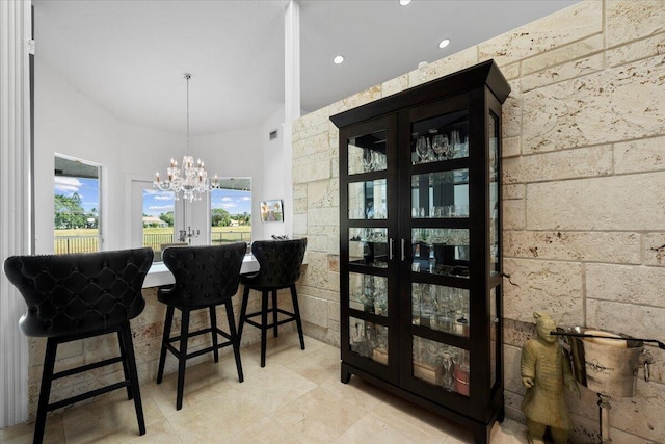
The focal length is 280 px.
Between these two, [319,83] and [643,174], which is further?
[319,83]

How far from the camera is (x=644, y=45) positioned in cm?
133

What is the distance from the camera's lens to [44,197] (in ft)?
12.2

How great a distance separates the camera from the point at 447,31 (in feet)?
11.5

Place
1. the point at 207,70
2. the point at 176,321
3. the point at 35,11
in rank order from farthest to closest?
1. the point at 207,70
2. the point at 35,11
3. the point at 176,321

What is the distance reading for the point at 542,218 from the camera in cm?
160

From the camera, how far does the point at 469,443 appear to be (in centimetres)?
155

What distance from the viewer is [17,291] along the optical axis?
1684 millimetres

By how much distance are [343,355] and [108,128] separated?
5.75 meters

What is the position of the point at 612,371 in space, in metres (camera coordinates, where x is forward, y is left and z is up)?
(1.26, -1.25, -0.67)

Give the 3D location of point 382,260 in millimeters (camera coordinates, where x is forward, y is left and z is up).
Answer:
(1990, -354, -270)

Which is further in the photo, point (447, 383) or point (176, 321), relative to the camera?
point (176, 321)

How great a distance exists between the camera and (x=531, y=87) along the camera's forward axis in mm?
1639

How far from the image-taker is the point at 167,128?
238 inches

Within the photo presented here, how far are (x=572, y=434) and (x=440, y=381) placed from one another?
0.70m

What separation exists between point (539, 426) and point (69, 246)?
6.10 meters

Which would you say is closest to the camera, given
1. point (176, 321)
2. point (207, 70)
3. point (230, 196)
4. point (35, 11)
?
point (176, 321)

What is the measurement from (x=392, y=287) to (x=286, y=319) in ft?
4.61

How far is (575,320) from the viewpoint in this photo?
1.51 m

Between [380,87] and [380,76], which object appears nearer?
[380,87]

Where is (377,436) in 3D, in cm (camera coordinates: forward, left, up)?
(162, -26, -123)

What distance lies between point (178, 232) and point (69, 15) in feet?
13.6

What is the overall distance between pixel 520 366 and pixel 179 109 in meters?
6.00
